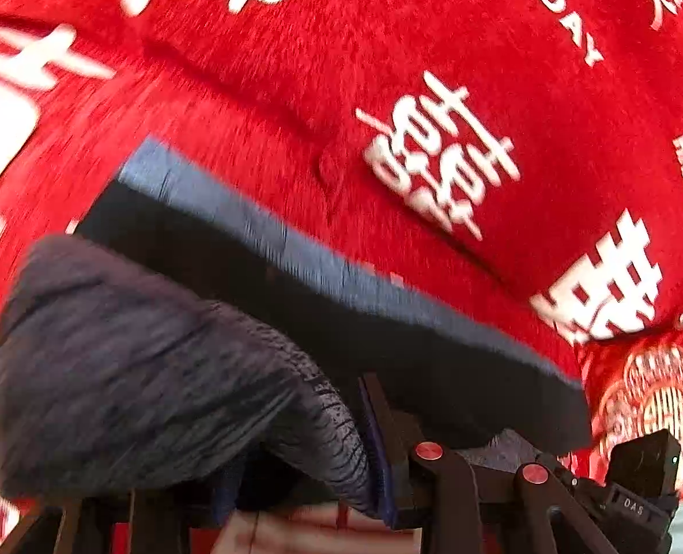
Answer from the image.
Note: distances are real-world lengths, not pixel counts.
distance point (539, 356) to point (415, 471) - 481 mm
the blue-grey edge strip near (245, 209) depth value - 262 mm
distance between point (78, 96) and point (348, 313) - 293 mm
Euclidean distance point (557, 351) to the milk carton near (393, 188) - milk carton not visible
